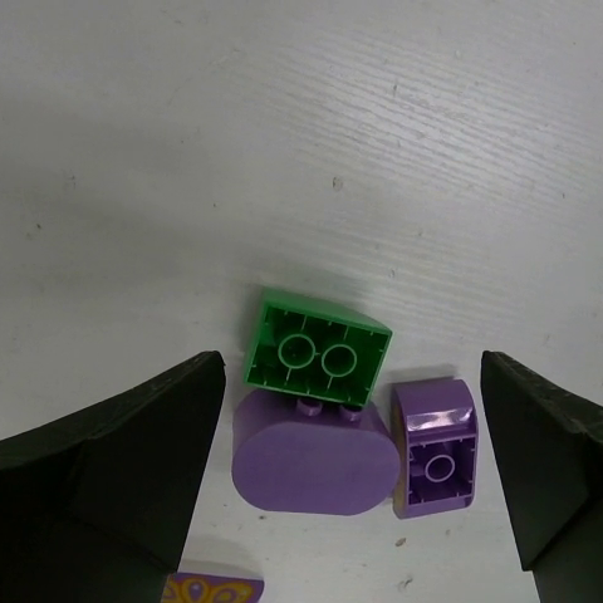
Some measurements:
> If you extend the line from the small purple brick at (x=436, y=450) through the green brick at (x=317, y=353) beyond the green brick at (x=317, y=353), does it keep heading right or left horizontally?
left
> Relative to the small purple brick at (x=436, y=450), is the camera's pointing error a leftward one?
yes
